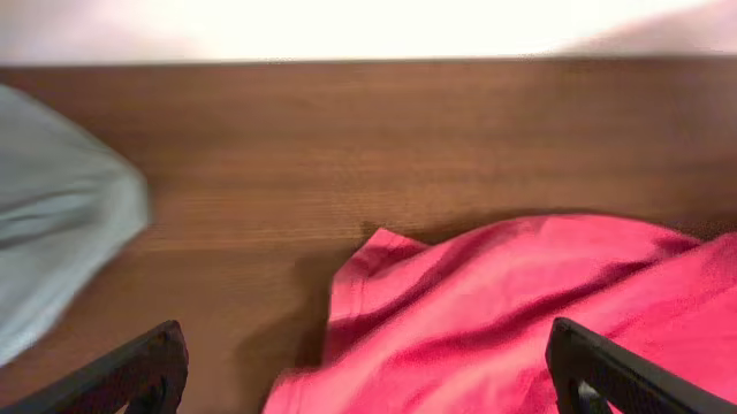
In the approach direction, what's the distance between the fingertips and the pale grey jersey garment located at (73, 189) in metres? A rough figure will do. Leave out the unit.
0.15
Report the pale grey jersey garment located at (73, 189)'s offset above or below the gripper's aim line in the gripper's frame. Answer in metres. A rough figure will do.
0.02 down
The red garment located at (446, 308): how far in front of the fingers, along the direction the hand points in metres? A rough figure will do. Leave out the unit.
0.11
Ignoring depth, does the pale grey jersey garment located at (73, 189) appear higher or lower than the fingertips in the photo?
higher
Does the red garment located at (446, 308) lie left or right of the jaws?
right
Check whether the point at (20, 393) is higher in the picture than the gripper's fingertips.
no
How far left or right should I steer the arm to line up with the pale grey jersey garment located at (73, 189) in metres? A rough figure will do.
0.19 left
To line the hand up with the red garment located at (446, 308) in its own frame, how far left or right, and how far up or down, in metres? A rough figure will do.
0.05 right, 0.09 down
